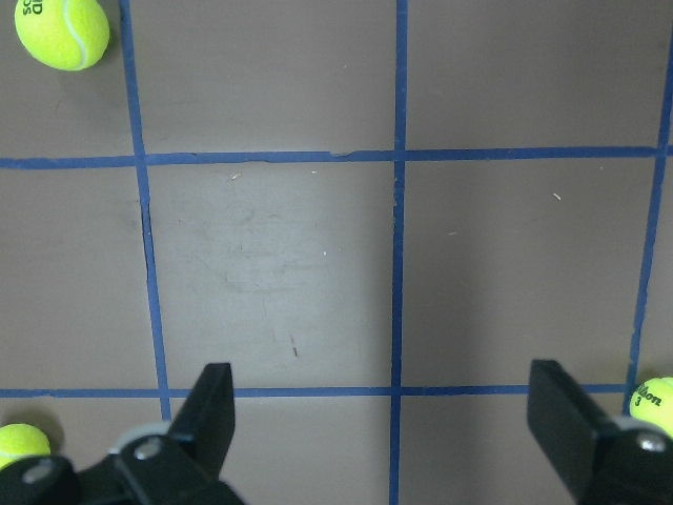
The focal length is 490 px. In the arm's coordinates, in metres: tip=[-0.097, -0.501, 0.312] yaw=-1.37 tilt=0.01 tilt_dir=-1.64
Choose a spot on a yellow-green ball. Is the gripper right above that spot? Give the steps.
Yellow-green ball: at (64, 34)
Where the gripper would land: (361, 222)
Error right in the image ≈ -0.229 m
Error up in the image ≈ 0.160 m
Image right, in the arm's axes = (cos(yaw), sin(yaw)) = (cos(-1.37), sin(-1.37)) = (0.199, -0.980)
Image up, in the arm's axes = (-sin(yaw), cos(yaw)) = (0.980, 0.199)
Move = error right × image right + error up × image up = -0.229 × (0.199, -0.980) + 0.160 × (0.980, 0.199) = (0.111, 0.256) m
New position = tip + move = (-0.097, -0.501) + (0.111, 0.256) = (0.014, -0.245) m
Length of the move = √(0.111² + 0.256²) = 0.279 m
Lined up (within 0.02 m)? 0.279 ≥ 0.02, so no
